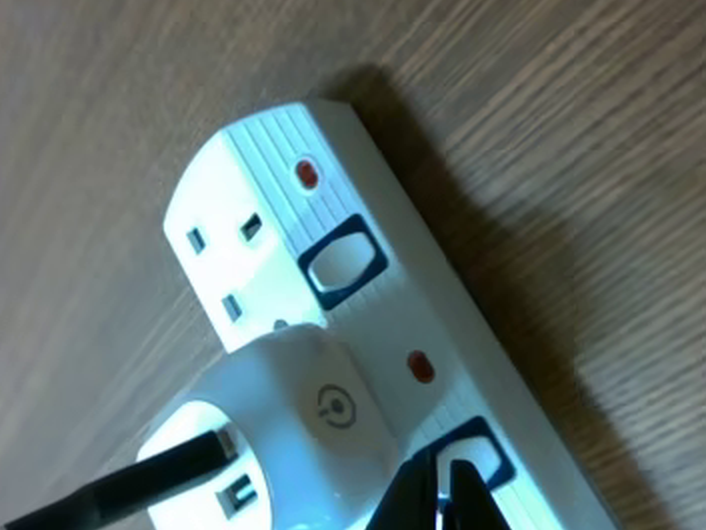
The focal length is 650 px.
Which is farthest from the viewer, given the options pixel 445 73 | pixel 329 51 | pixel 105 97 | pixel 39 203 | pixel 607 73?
pixel 39 203

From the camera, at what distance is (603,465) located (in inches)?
5.53

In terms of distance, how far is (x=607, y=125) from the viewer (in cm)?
12.6

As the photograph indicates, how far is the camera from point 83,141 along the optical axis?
26.9cm

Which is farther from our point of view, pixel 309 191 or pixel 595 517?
pixel 309 191

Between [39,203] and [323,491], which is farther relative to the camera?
[39,203]

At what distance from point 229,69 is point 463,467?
0.15m

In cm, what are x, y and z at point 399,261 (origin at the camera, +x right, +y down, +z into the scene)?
(1.1, -0.1, 14.8)

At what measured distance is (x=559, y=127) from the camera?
134mm

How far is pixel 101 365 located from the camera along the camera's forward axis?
0.29m

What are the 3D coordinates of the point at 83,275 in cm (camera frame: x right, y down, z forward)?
(-11.2, 0.4, 29.0)

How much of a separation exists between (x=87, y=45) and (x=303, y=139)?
138 mm

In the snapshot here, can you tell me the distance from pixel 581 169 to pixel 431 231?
0.141ft

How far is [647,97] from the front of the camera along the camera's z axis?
0.393ft

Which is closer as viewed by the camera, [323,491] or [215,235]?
[323,491]

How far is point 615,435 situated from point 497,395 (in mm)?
28

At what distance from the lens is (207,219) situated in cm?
18.1

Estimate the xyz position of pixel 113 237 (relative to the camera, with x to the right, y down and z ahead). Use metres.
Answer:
(-0.092, -0.011, 0.267)

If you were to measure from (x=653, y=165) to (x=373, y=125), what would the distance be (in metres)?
0.07

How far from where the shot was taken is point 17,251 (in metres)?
0.33

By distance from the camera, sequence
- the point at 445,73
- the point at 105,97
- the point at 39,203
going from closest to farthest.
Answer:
the point at 445,73
the point at 105,97
the point at 39,203

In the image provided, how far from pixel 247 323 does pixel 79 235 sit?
0.461ft

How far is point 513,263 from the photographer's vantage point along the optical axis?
14.8 centimetres
